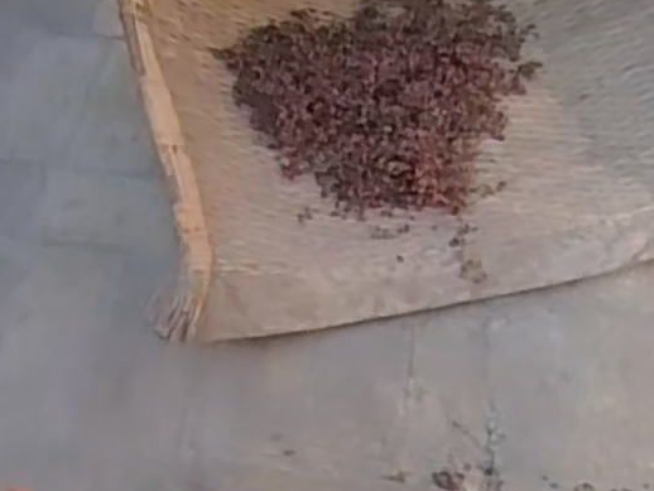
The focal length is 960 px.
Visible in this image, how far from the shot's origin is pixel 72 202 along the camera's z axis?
3.513 feet

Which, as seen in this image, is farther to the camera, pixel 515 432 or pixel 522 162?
pixel 522 162

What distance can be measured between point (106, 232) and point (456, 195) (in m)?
0.395

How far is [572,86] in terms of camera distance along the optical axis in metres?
1.201

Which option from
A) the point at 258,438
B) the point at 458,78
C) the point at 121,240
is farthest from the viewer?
the point at 458,78

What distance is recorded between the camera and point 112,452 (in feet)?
3.068

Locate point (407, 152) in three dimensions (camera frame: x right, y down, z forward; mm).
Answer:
(92, -108, 1100)

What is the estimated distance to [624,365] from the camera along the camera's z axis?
3.403ft

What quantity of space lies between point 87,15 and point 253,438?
1.984ft

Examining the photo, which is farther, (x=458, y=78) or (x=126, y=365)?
(x=458, y=78)

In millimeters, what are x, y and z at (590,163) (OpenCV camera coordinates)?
(314, -98, 1144)

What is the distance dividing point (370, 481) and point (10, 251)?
17.71 inches

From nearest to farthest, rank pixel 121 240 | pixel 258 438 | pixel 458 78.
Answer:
1. pixel 258 438
2. pixel 121 240
3. pixel 458 78

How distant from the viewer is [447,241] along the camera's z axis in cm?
106.3

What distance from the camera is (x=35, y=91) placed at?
114.7 cm

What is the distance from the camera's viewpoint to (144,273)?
3.371ft

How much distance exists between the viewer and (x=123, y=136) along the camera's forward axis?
1.121m

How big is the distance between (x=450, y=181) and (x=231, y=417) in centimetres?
36.5

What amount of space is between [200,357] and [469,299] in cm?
29.5

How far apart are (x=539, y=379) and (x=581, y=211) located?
0.702 ft

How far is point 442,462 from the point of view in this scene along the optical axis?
951 mm

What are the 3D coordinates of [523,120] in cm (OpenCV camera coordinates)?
(24.1, -15.4, 117.5)
